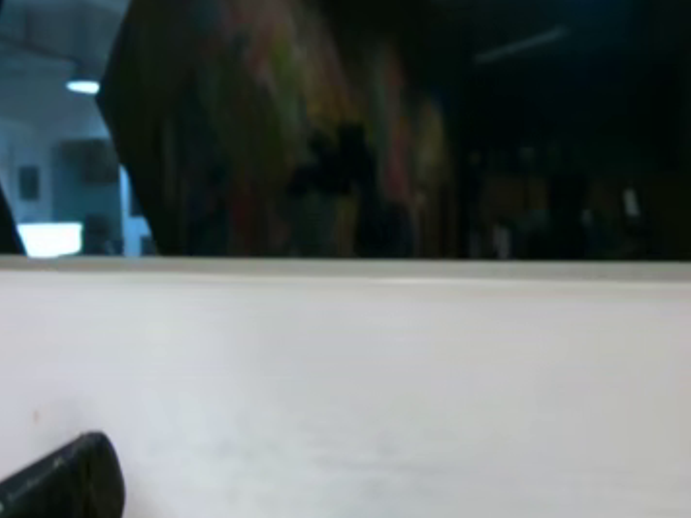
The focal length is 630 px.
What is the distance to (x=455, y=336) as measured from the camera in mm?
694

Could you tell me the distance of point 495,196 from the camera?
709 millimetres

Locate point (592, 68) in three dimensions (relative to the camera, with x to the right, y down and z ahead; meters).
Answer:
(0.275, -0.211, 0.665)

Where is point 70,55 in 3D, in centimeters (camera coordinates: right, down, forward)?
(-36.6, -27.6, 89.2)

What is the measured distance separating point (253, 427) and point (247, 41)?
18.85 inches

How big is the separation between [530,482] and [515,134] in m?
0.389

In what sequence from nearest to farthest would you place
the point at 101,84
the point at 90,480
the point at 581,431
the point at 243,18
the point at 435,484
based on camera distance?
1. the point at 90,480
2. the point at 581,431
3. the point at 435,484
4. the point at 243,18
5. the point at 101,84

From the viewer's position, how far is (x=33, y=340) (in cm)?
89.2

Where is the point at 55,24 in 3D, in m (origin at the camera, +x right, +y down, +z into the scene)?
(-0.389, -0.319, 0.898)

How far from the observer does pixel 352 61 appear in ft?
2.492

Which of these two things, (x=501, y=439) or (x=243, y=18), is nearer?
(x=501, y=439)

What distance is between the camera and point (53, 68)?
2.961 ft

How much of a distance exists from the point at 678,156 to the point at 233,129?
532 mm

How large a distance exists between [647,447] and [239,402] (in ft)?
1.554

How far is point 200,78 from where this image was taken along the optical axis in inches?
32.62

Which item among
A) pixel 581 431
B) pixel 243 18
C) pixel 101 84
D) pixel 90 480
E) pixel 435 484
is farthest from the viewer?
pixel 101 84

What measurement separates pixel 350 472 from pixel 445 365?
176 mm

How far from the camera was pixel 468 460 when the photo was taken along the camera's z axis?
700 mm

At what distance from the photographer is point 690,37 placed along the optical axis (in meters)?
0.628

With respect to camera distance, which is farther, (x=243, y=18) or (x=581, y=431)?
(x=243, y=18)

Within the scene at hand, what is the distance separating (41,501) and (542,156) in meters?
0.675

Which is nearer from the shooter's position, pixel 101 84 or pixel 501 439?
pixel 501 439

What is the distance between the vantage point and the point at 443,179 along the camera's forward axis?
730mm
